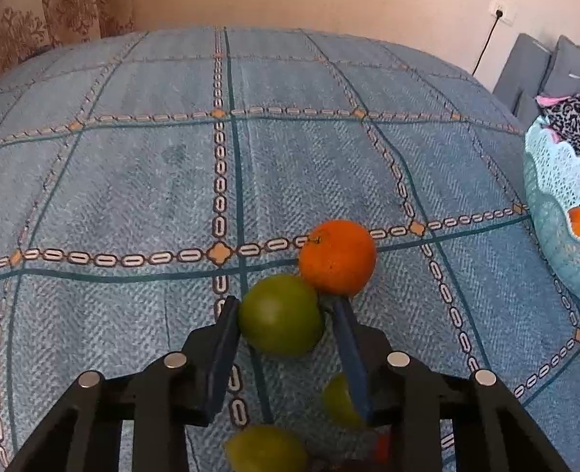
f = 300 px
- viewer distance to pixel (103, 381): 65 mm
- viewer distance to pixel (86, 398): 56 mm
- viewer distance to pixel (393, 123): 254 mm
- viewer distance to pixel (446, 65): 415 mm
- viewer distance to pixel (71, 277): 124 mm
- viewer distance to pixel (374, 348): 85 mm
